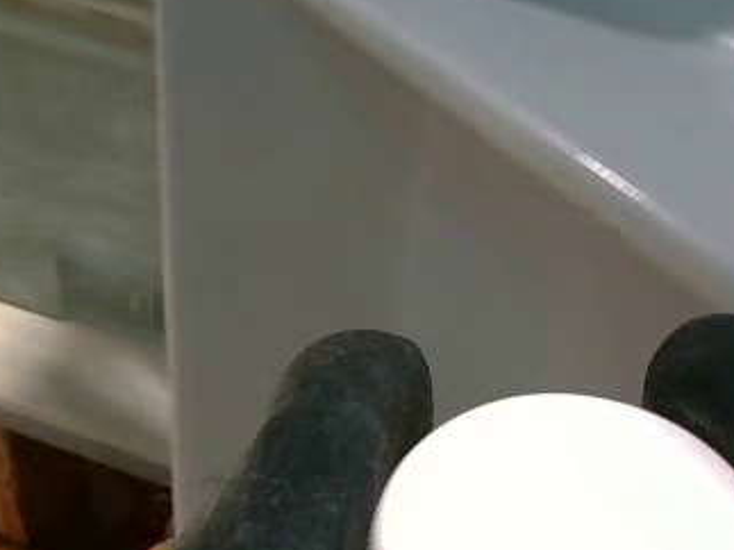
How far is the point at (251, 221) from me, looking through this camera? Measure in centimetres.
29.1 centimetres
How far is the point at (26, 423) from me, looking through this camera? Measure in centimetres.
64.4 centimetres
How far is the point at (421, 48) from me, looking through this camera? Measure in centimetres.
18.9 centimetres
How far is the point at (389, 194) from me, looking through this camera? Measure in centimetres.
23.0 centimetres
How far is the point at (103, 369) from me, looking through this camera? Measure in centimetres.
66.7 centimetres
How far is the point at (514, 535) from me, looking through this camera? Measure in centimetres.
6.2 centimetres
